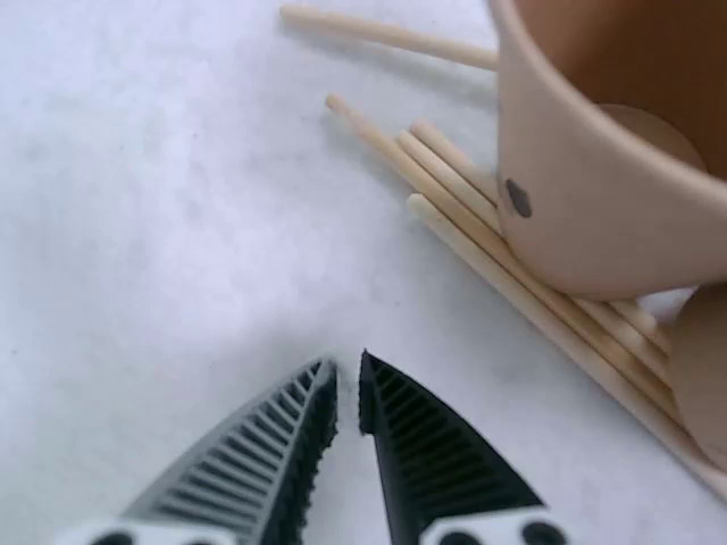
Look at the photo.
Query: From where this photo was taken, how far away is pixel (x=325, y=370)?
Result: That's 0.124 m.
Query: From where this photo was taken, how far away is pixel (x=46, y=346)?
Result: That's 0.151 m.
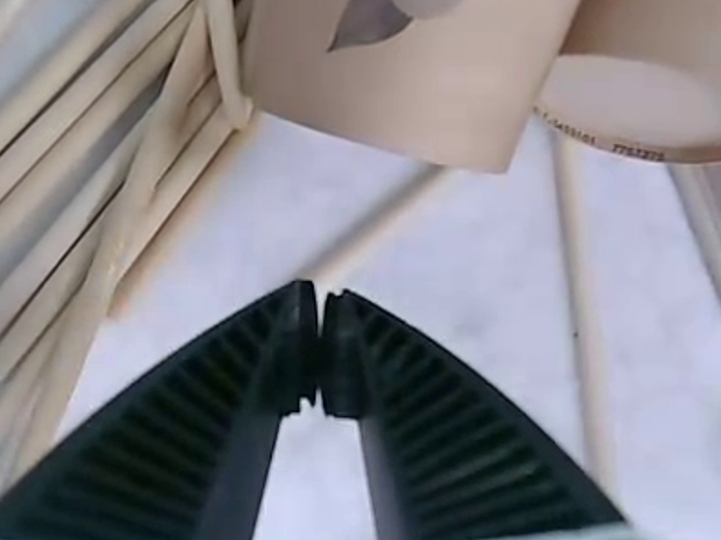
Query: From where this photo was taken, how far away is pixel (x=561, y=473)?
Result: That's 0.094 m.
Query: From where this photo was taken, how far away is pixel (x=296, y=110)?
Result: That's 0.144 m.
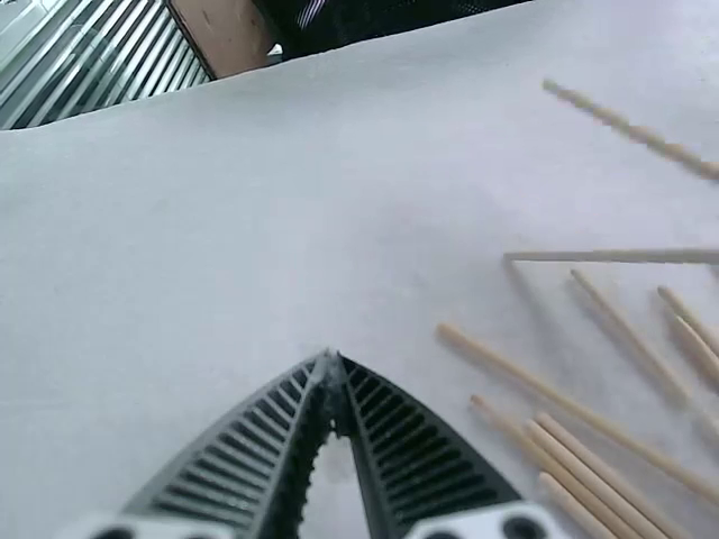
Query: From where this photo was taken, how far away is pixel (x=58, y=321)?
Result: That's 0.314 m.
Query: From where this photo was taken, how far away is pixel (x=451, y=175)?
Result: That's 0.296 m.
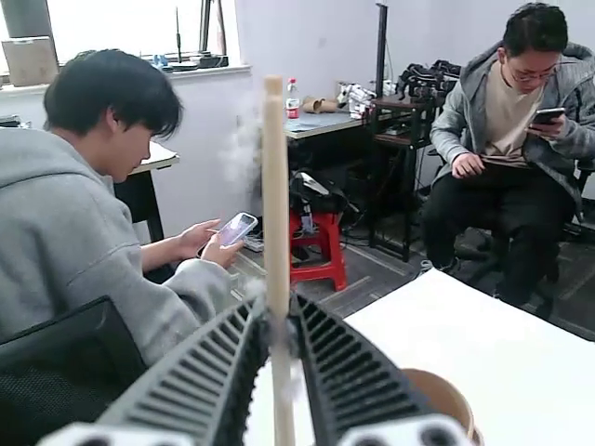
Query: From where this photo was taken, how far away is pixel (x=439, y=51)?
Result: That's 2.531 m.
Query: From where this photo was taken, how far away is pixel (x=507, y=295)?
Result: That's 1.630 m.
